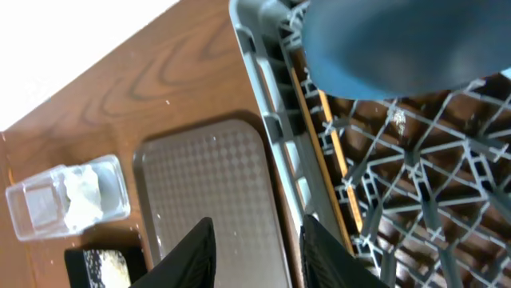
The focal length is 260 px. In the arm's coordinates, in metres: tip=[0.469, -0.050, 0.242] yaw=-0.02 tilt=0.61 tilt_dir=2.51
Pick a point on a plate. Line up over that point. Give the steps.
Plate: pixel (383, 48)
Spot straight below the gripper: (357, 155)
Error right in the picture ≈ 0.032 m
Error up in the picture ≈ 0.090 m
Picture right, in the arm's axes = (cos(yaw), sin(yaw)) = (cos(-0.02), sin(-0.02)) = (1.000, -0.020)
Picture up, in the arm's axes = (-sin(yaw), cos(yaw)) = (0.020, 1.000)
Move = error right * picture right + error up * picture up = 0.032 * (1.000, -0.020) + 0.090 * (0.020, 1.000) = (0.034, 0.089) m
Target = tip + move = (0.469, -0.050) + (0.034, 0.089) = (0.503, 0.039) m
Length of the move = sqrt(0.034^2 + 0.089^2) = 0.095 m
Already lined up (within 0.02 m)? 0.095 >= 0.02, so no
